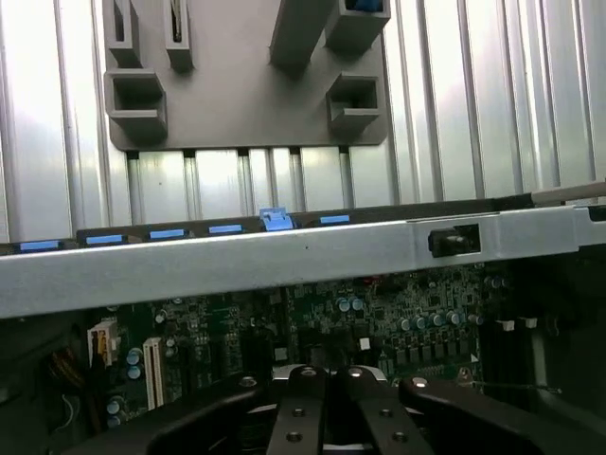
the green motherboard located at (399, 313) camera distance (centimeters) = 28.0
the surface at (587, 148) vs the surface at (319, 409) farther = surface at (587, 148)
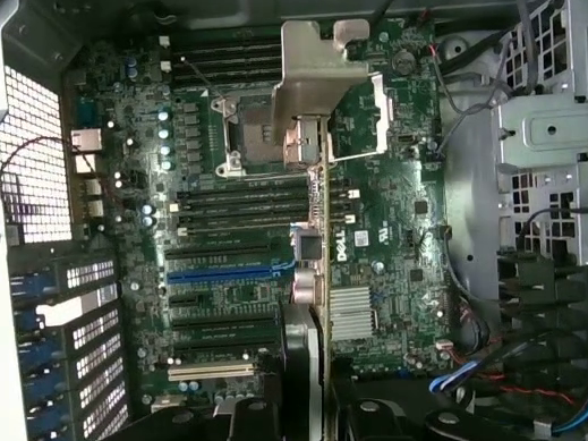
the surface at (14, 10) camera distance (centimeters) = 24.4
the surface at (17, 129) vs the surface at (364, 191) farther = surface at (364, 191)
